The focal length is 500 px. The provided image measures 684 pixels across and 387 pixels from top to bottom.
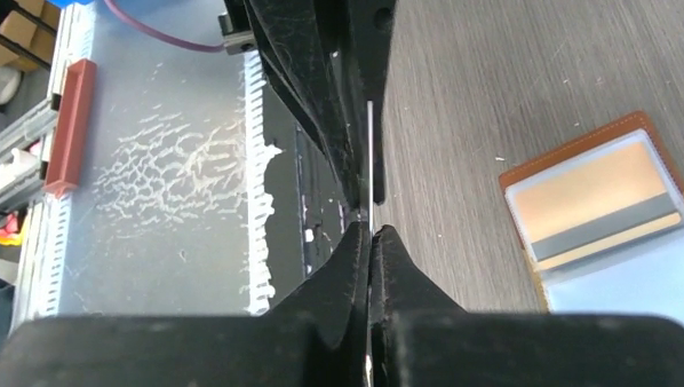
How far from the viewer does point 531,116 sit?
1.140ft

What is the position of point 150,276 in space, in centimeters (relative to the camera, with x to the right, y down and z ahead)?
(-20.8, 9.0, 56.0)

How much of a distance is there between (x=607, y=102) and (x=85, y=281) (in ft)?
2.001

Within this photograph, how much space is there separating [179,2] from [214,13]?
96mm

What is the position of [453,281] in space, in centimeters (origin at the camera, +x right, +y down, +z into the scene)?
(8.1, 6.3, 35.3)

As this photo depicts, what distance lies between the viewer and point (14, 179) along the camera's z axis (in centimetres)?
78.7

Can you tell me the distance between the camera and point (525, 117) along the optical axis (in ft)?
1.147

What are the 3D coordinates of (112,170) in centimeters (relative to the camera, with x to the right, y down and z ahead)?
(-29.7, -3.1, 66.7)

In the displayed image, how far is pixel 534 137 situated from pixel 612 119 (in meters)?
0.052

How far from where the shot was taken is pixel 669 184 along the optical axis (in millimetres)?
273

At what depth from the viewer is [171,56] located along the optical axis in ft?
2.155

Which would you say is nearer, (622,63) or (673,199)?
(673,199)

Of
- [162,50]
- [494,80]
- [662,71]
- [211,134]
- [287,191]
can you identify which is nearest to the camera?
[662,71]

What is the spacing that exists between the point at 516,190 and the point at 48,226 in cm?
66.9

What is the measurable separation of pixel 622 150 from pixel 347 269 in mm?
257

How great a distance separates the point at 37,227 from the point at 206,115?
0.363 m

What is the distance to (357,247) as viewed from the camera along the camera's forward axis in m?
0.119

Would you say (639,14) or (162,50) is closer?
(639,14)

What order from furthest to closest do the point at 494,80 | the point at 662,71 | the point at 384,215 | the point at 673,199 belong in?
the point at 384,215 > the point at 494,80 > the point at 662,71 > the point at 673,199

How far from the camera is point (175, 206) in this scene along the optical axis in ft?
1.852

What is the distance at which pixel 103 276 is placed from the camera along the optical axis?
2.017ft

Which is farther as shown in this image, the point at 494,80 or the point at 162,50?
the point at 162,50

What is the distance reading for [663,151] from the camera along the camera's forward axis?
28.6 centimetres
